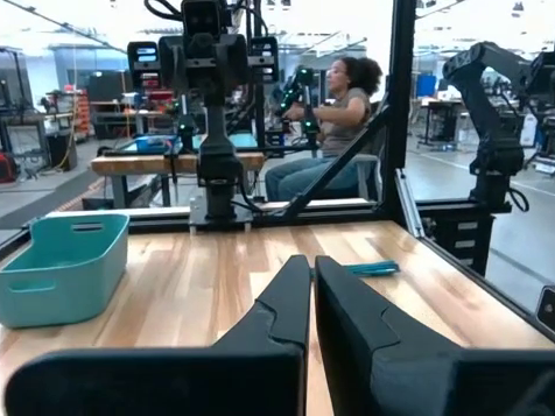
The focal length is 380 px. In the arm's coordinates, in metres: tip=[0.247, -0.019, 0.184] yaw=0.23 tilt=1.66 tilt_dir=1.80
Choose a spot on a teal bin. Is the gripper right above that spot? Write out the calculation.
Teal bin: pixel (51, 289)
Where the gripper would land: below the picture
Error right in the picture ~ -0.275 m
Error up in the picture ~ 0.280 m
Picture right, in the arm's axes = (cos(yaw), sin(yaw)) = (cos(0.23), sin(0.23)) = (0.974, 0.228)
Picture up, in the arm's axes = (-sin(yaw), cos(yaw)) = (-0.228, 0.974)
Move = error right * picture right + error up * picture up = -0.275 * (0.974, 0.228) + 0.280 * (-0.228, 0.974) = (-0.332, 0.210) m
Goal = tip + move = (0.247, -0.019) + (-0.332, 0.210) = (-0.085, 0.191) m
Distance to move = sqrt((-0.332)**2 + 0.210**2) = 0.393 m
Lined up (within 0.02 m)? 0.393 >= 0.02, so no
